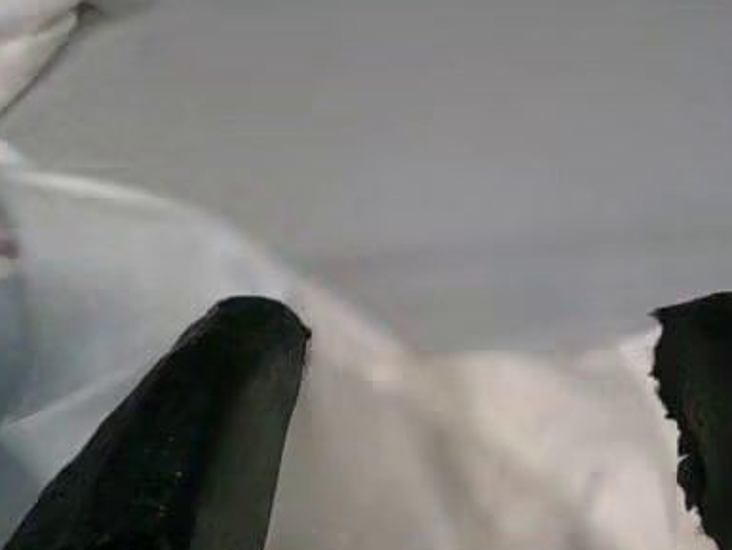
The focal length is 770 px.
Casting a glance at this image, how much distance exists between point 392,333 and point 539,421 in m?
0.055

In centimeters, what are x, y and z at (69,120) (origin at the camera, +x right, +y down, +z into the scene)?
(-11.9, -6.2, 31.8)

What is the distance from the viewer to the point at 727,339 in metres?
0.086

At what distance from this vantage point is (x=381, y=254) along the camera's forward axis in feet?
0.804

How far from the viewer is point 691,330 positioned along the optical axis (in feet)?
0.308

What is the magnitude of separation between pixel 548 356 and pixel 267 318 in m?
0.123

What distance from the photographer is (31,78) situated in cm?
34.2

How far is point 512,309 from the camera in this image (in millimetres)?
223

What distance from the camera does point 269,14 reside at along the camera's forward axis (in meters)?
0.400

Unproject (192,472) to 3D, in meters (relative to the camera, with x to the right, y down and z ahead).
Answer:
(-0.015, 0.017, 0.069)

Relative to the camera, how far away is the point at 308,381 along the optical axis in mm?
158

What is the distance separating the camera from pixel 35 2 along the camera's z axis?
0.361m

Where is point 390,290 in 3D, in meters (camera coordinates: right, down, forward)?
(0.008, 0.004, 0.229)

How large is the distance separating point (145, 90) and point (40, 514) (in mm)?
295

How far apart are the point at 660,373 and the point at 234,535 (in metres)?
0.060

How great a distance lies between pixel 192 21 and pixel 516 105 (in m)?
0.174

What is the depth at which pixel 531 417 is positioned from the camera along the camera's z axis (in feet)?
0.547
